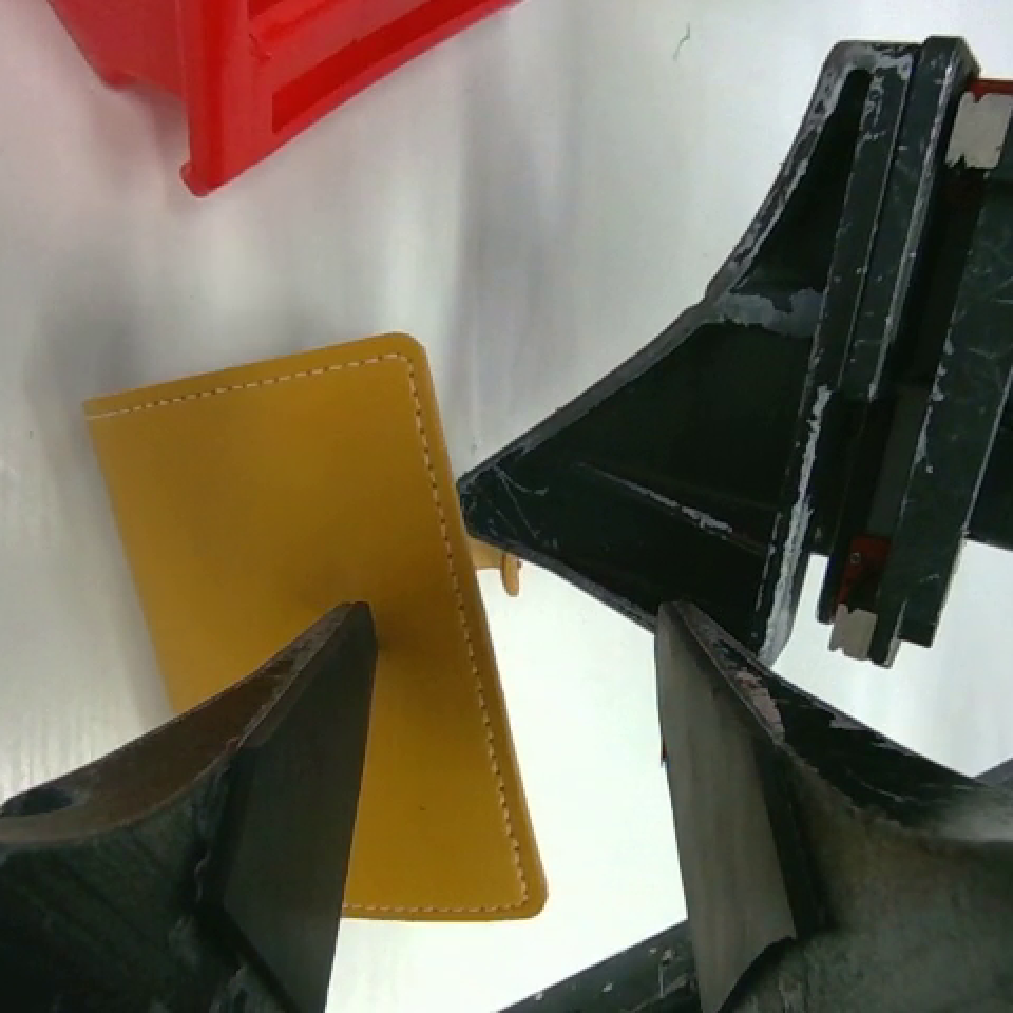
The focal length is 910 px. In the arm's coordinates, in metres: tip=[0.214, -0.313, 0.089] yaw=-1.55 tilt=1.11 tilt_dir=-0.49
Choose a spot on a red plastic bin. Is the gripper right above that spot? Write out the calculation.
Red plastic bin: at (264, 62)
Going straight down, the gripper lands at: (465, 618)
Error right in the image ≈ -0.027 m
Error up in the image ≈ 0.096 m
Image right, in the arm's axes = (cos(yaw), sin(yaw)) = (cos(-1.55), sin(-1.55)) = (0.021, -1.000)
Image up, in the arm's axes = (-sin(yaw), cos(yaw)) = (1.000, 0.021)
Move = error right * image right + error up * image up = -0.027 * (0.021, -1.000) + 0.096 * (1.000, 0.021) = (0.095, 0.029) m
New position = tip + move = (0.214, -0.313) + (0.095, 0.029) = (0.309, -0.284) m
Length of the move = sqrt(0.095^2 + 0.029^2) = 0.099 m
Lined up (within 0.02 m)? 0.099 >= 0.02, so no
